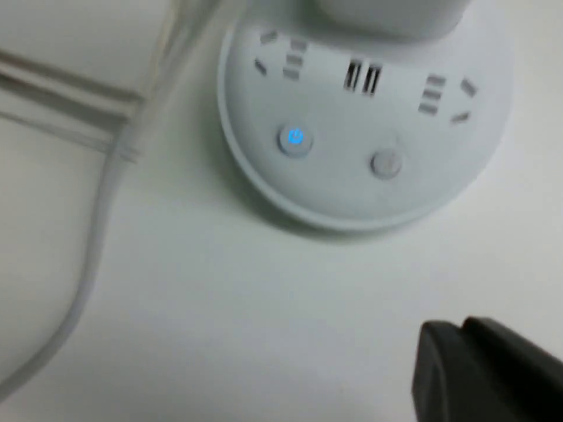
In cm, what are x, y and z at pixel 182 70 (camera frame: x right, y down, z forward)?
(-5.5, -7.8, 29.1)

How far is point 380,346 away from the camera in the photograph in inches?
10.71

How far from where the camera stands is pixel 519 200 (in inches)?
10.99

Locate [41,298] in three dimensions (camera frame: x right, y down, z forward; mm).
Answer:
(-130, 48, 282)

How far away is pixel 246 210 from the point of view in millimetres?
279

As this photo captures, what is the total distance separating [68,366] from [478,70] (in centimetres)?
25.5

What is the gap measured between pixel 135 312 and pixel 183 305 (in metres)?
0.026

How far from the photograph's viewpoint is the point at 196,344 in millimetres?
277

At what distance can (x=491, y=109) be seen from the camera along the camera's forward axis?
254 millimetres

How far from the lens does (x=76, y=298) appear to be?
11.04 inches

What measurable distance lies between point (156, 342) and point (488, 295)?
0.562 ft

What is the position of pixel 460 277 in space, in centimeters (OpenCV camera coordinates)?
(8.9, 3.3, 27.2)

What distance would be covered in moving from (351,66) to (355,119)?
0.025m

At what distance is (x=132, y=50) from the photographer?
0.255 meters

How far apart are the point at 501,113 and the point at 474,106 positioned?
0.014 meters

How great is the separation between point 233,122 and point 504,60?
14.2cm

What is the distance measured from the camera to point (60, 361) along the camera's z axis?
28.0cm

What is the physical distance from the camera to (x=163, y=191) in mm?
285
